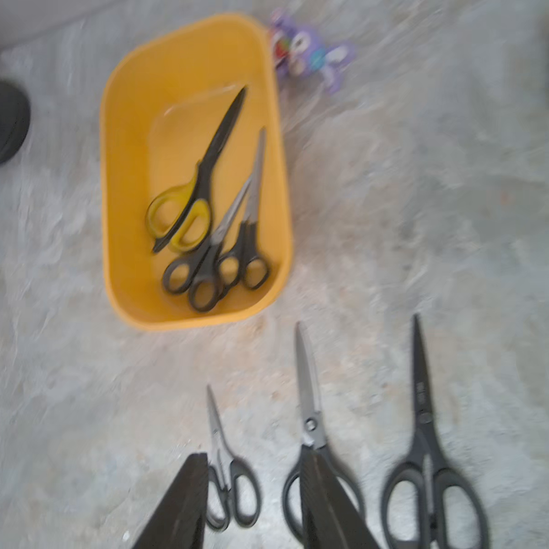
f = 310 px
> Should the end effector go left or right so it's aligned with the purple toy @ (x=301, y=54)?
right
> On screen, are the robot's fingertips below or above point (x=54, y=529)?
Above.
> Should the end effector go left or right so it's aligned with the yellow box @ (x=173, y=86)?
left
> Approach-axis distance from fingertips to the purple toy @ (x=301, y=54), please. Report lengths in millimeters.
283
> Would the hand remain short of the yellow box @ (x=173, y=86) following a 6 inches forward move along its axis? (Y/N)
Y.
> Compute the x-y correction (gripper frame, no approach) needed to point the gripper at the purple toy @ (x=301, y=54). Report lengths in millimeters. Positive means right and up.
(42, 142)
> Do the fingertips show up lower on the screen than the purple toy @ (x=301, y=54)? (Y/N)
Y.
